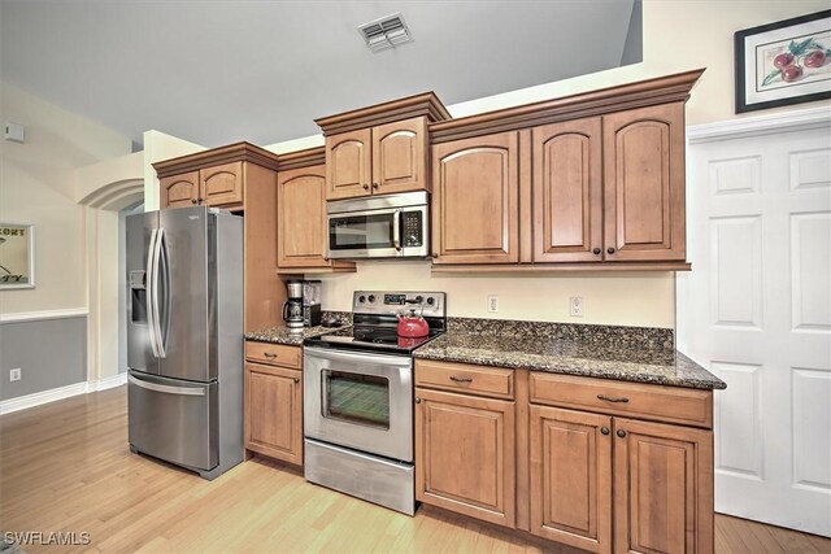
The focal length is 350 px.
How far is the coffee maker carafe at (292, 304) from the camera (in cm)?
276.8
